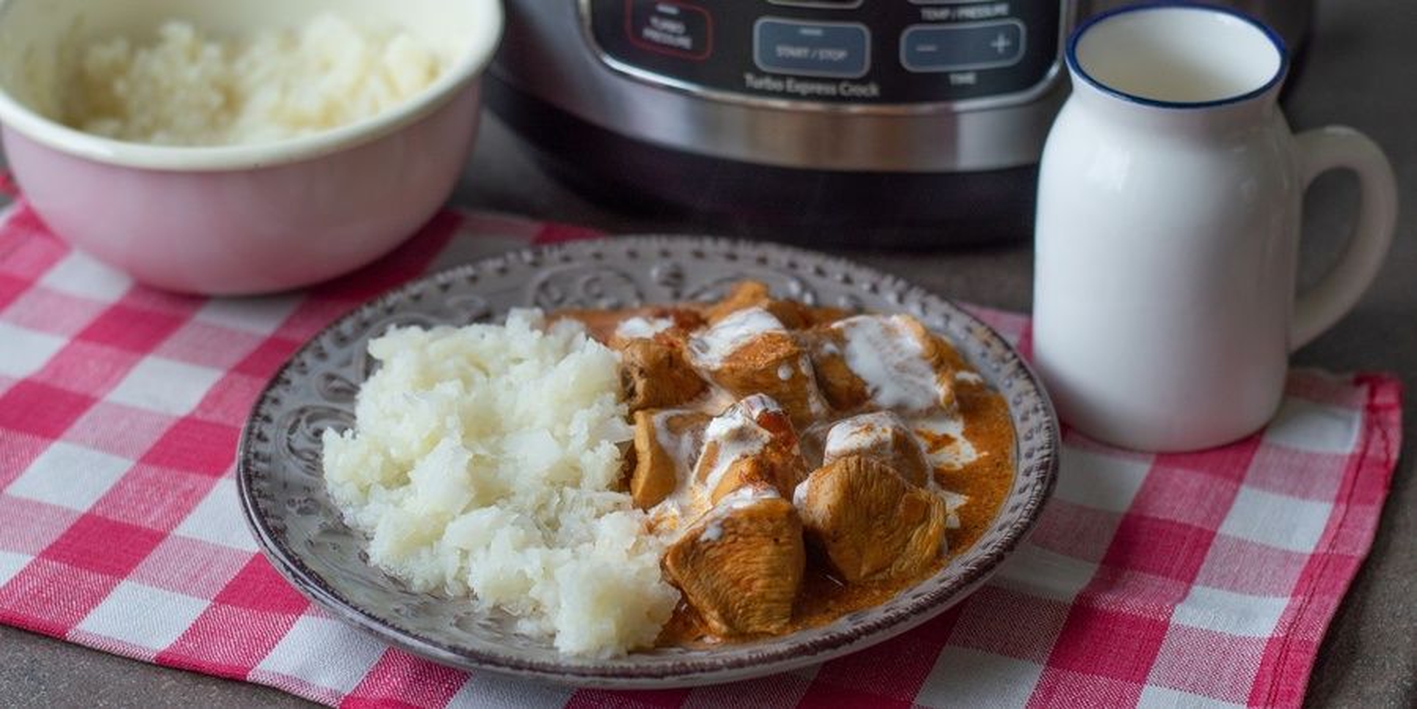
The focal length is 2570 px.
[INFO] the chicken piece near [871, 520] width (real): 1.8 inches
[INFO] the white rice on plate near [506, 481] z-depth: 31.3 inches
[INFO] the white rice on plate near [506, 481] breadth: 5.0 inches
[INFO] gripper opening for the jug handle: 1.4 inches
